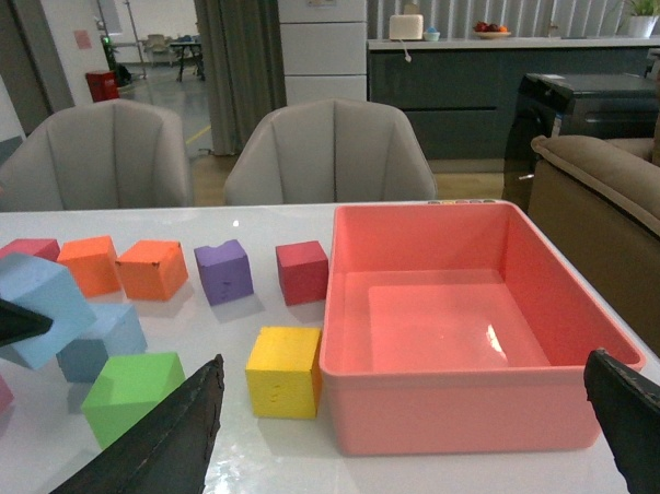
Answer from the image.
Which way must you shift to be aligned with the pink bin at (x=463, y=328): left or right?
Right
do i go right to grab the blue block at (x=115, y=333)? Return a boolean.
False
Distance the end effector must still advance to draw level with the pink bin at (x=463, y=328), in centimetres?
Approximately 34 centimetres
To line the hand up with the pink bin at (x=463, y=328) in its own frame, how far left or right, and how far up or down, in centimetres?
Right 13 centimetres / down 26 centimetres
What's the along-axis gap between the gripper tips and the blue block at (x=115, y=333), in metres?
Approximately 0.27 metres
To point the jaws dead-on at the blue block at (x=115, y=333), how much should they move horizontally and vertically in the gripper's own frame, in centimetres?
Left 25 centimetres / down 21 centimetres
